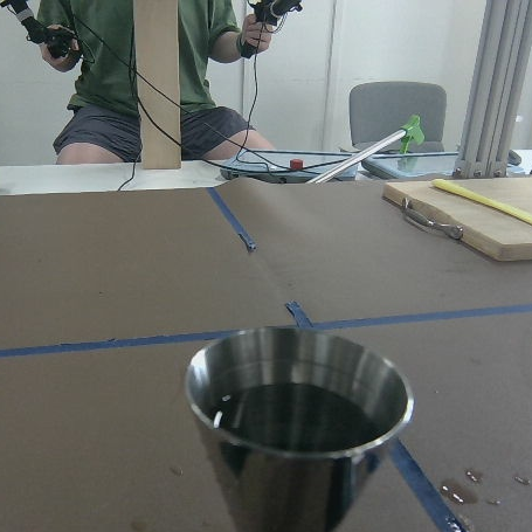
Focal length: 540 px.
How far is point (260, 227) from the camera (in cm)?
58.5
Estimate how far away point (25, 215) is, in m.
0.62
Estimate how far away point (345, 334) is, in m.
0.37
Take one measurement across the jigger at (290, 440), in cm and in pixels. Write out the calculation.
Actual span: about 4.8 cm
Opposite edges: (214, 469), (412, 394)
Span in the image = sqrt((412 - 214)^2 + (469 - 394)^2) = 212 px
